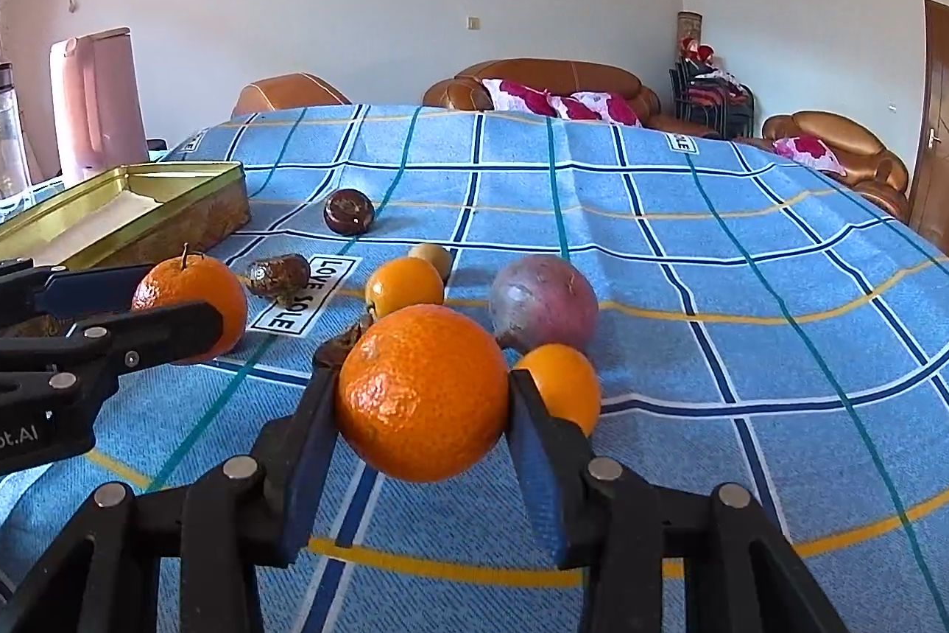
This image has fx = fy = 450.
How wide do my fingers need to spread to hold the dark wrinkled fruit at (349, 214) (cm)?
4 cm or so.

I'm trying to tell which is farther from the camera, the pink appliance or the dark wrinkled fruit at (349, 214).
That would be the pink appliance.

